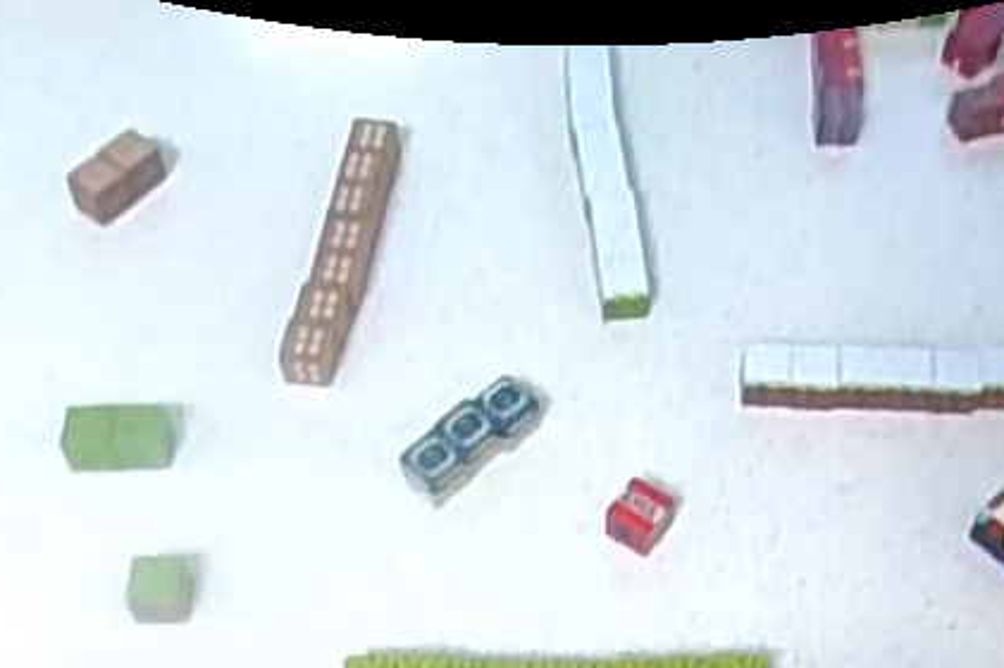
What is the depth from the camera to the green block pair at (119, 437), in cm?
64.0
